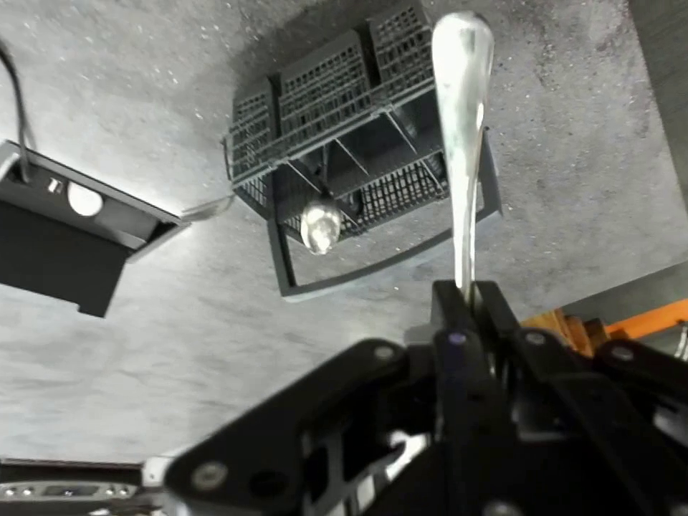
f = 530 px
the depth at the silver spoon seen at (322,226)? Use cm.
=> Around 50.1 cm.
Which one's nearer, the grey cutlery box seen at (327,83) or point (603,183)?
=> The grey cutlery box seen at (327,83).
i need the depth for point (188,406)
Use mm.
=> Around 1454 mm.
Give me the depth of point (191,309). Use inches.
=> Around 37.6 in.
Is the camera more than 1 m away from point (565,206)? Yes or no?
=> No.
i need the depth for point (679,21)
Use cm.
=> Around 174.2 cm.
